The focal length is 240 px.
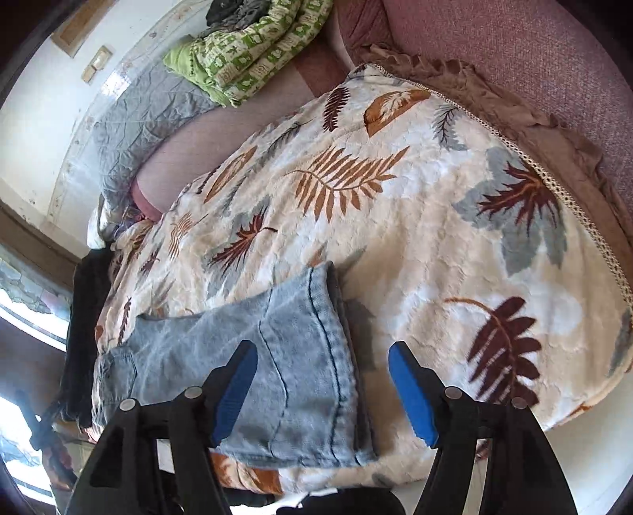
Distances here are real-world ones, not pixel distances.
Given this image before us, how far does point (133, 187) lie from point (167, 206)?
17.4cm

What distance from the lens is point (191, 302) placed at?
0.34 m

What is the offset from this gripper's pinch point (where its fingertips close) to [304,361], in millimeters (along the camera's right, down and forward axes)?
(-13, 23, 43)

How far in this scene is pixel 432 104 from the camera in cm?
27.1

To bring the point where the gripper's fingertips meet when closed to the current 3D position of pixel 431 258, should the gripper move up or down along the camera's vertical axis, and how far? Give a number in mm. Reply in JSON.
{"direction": "up", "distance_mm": 53}

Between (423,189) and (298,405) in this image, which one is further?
(423,189)

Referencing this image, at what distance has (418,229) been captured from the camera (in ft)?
0.66

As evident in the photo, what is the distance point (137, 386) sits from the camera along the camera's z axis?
0.973 ft

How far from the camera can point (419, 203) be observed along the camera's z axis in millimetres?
212

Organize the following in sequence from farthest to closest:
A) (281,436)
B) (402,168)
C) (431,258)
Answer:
1. (402,168)
2. (431,258)
3. (281,436)

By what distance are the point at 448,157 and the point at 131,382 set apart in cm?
59.3

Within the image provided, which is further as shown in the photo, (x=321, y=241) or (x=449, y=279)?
(x=321, y=241)

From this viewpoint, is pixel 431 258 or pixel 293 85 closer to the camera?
pixel 431 258

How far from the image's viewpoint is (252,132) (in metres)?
0.55

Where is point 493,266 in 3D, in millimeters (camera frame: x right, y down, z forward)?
(131, -10, 152)

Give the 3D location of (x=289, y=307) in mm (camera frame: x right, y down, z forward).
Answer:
(-25, 22, 191)

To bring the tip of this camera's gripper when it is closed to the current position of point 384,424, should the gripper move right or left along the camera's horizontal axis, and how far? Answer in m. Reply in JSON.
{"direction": "right", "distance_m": 0.045}

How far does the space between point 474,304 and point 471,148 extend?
18.4 centimetres

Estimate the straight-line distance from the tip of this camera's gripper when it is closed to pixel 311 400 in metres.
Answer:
0.06

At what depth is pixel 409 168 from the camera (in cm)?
24.0

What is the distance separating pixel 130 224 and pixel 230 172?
0.56 metres

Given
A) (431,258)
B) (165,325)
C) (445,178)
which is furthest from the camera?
(165,325)

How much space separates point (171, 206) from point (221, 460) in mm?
761

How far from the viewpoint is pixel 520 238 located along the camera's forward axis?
5.74 inches

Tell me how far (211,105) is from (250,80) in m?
0.14

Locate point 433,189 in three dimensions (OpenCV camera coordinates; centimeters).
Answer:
(11.2, -8.9, 21.2)

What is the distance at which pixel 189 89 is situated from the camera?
411 millimetres
